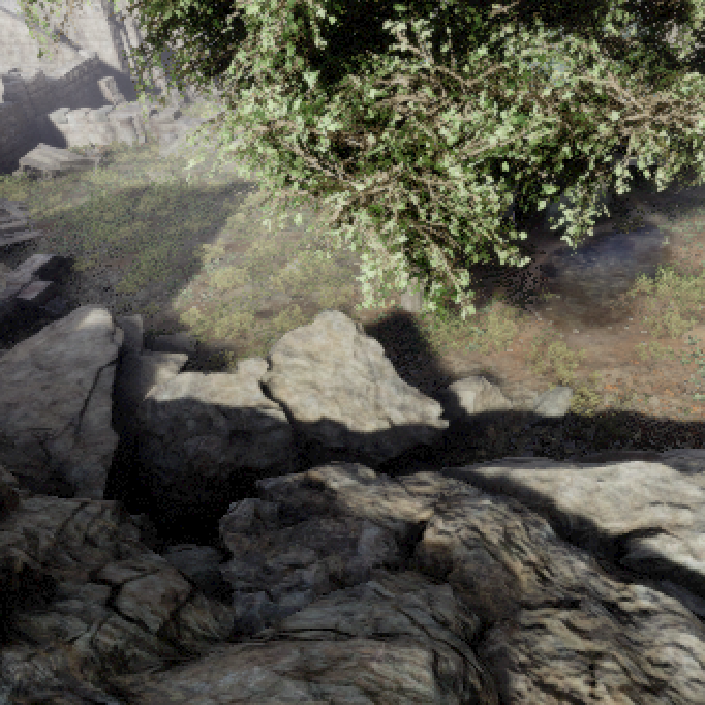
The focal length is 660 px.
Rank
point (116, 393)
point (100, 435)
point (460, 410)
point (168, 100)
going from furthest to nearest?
point (168, 100) > point (116, 393) > point (460, 410) > point (100, 435)

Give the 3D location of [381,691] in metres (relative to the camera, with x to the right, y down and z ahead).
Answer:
(0.17, 1.85, 3.77)

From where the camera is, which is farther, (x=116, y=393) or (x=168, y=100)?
(x=168, y=100)

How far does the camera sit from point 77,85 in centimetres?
3372

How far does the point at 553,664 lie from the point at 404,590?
1.19 metres

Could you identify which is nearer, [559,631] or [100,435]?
[559,631]

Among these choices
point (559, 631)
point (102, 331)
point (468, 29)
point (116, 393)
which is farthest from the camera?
point (102, 331)

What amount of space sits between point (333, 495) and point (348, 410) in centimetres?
367

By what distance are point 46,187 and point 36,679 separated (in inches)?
1079

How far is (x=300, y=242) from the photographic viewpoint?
19.2m

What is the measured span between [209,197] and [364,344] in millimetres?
14385

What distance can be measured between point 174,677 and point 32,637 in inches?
40.3

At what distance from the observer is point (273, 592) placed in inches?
217

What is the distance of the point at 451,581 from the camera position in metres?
5.64

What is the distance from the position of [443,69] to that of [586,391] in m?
6.98

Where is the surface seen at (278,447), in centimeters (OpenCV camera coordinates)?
(-114, 145, 1050)

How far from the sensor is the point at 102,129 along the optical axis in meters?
31.0

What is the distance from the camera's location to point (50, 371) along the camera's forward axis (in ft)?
43.2

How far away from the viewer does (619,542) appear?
23.2 ft

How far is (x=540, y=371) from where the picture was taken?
12.8 metres

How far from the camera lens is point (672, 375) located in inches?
481

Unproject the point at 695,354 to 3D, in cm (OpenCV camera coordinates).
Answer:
(659, 1, 1251)

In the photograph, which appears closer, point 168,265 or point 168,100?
point 168,265
